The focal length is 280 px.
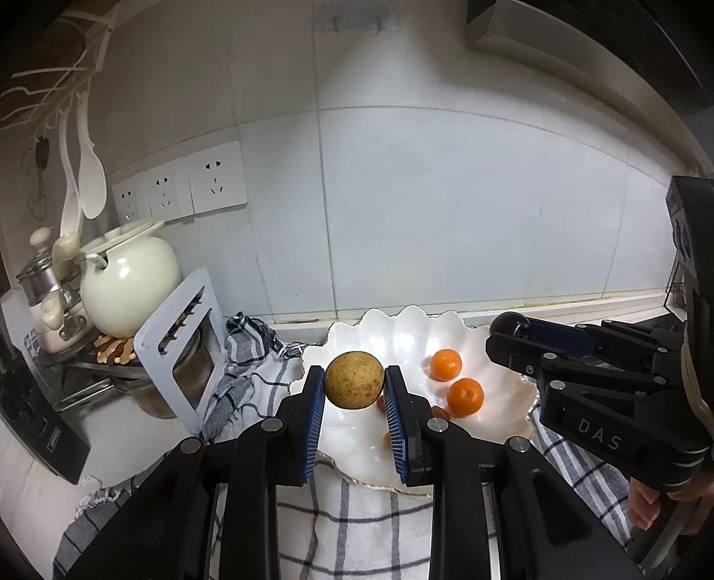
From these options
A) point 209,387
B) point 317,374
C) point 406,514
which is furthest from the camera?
point 209,387

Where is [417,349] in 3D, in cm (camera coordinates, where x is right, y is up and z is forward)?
(9.4, -6.8, 39.7)

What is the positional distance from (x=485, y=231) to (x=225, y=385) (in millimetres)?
435

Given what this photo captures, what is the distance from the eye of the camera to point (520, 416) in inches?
9.42

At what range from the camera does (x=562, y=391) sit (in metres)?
0.075

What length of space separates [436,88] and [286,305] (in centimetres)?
38.9

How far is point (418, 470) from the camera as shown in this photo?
0.066m

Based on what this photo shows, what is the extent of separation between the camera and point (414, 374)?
37.0cm

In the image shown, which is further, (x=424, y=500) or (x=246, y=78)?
(x=246, y=78)

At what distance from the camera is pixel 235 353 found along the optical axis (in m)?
0.376

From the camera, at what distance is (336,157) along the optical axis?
313mm

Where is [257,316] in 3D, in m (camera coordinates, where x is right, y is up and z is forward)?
(-0.159, -0.022, 0.434)

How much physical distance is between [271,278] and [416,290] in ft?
0.723

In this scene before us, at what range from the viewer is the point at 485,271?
15.75 inches

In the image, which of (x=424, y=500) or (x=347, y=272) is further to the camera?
(x=347, y=272)

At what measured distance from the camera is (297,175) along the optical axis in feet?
1.058

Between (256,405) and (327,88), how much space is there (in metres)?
0.419
